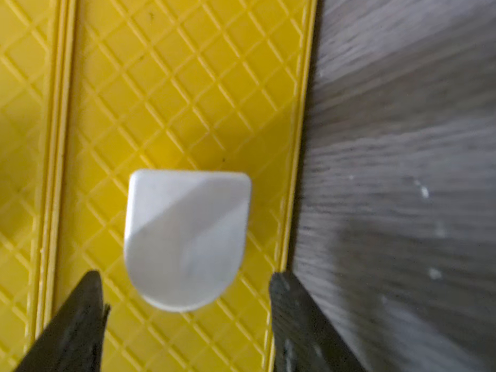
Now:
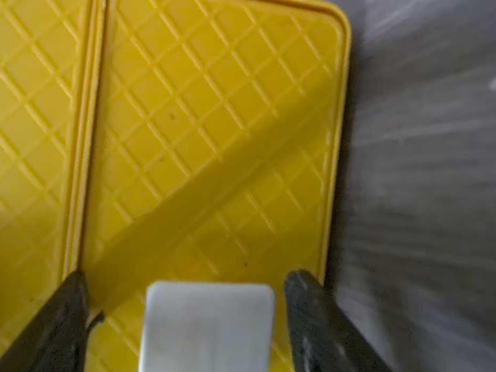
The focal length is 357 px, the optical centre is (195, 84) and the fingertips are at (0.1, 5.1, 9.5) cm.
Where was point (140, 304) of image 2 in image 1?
[123, 195]
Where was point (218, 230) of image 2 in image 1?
[198, 127]
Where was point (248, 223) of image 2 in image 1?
[225, 121]
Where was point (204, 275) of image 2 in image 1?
[184, 166]
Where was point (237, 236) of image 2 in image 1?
[216, 134]
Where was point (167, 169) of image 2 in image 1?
[147, 67]
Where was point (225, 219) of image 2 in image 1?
[204, 117]
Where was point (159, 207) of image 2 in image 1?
[140, 104]
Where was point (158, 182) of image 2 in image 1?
[139, 80]
